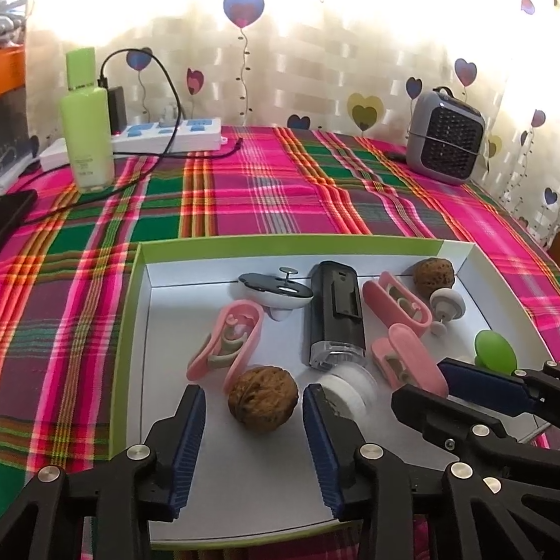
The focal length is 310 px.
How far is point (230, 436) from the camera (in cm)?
12.9
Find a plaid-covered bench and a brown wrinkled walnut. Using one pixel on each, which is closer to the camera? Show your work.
Plaid-covered bench: pixel (254, 190), depth: about 27.3 cm
Brown wrinkled walnut: pixel (262, 397), depth: about 11.9 cm
Depths: 11.9 < 27.3
Answer: brown wrinkled walnut
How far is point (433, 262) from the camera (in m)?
0.178
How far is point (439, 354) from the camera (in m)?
0.163
